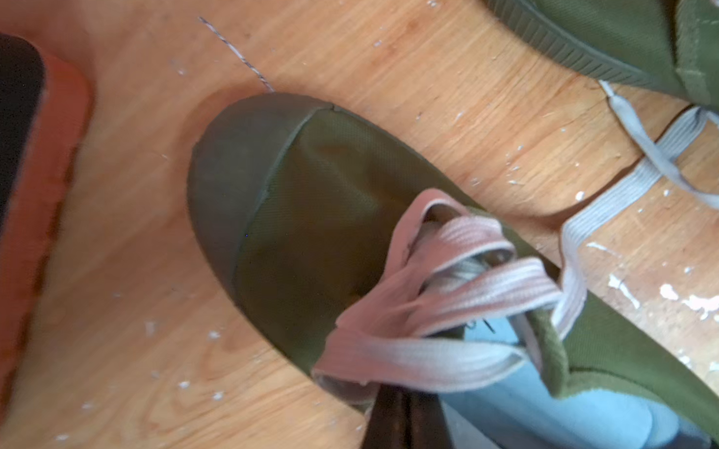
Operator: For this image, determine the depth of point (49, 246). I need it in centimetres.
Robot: 19.4 centimetres
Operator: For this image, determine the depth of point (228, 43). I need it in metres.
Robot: 0.185 metres
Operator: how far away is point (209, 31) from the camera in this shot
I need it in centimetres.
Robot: 18.6 centimetres
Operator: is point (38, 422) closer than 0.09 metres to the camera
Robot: No
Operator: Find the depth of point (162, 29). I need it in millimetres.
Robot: 190 millimetres
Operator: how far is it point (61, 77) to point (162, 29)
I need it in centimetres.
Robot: 5.0 centimetres
